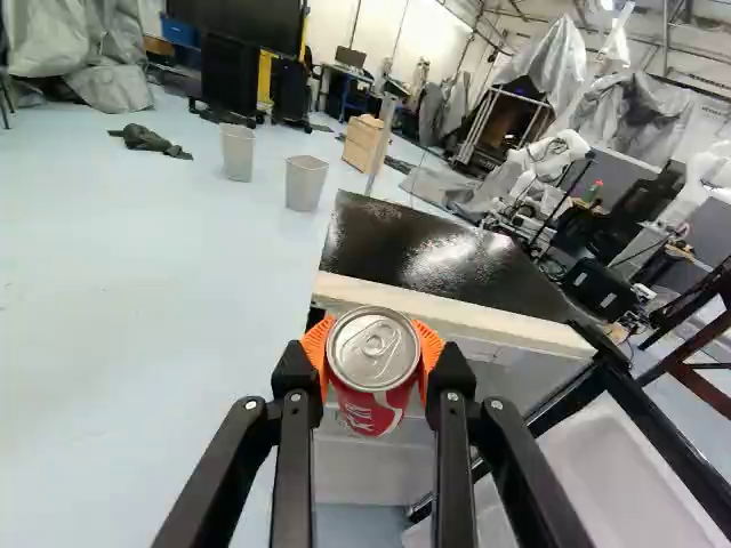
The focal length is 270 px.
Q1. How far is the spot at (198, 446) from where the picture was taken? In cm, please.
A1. That's 82.5 centimetres.

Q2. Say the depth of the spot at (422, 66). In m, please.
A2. I'd estimate 6.987 metres.

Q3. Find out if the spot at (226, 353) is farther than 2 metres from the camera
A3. No.

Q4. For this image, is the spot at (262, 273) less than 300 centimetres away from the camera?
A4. Yes.

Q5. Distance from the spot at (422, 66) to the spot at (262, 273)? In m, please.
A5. They're about 8.004 metres apart.

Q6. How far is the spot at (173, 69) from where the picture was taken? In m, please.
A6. I'd say 4.176 metres.

